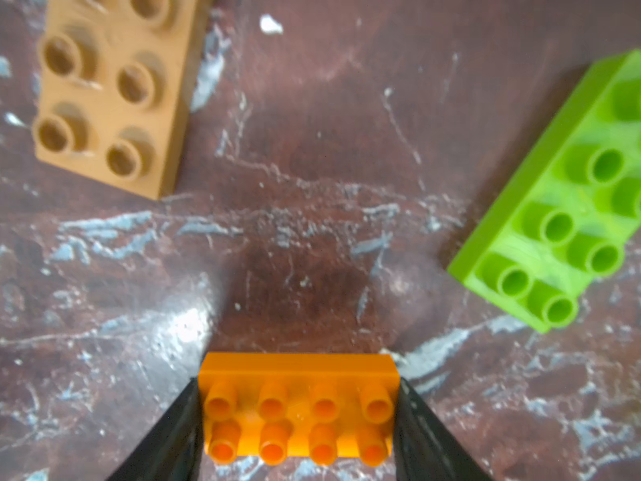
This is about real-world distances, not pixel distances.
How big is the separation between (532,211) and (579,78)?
0.036m

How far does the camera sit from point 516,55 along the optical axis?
7.5 centimetres

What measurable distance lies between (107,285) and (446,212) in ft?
0.358

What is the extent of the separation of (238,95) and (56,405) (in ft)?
0.403

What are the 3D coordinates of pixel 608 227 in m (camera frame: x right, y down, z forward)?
(0.075, -0.003, 0.078)

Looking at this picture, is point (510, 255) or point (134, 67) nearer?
point (134, 67)

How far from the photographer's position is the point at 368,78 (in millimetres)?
73

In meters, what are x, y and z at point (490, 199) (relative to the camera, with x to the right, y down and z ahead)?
(0.050, -0.011, 0.085)

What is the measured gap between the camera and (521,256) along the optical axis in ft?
0.263

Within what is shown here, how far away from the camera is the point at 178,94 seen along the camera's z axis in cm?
6.1

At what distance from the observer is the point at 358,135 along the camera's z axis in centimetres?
7.7

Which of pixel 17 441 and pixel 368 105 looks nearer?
pixel 368 105

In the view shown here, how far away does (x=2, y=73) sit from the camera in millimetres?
64

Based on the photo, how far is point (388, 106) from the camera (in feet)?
0.248

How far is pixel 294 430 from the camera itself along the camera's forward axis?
8.7 centimetres

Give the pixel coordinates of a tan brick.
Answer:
(109, 95)
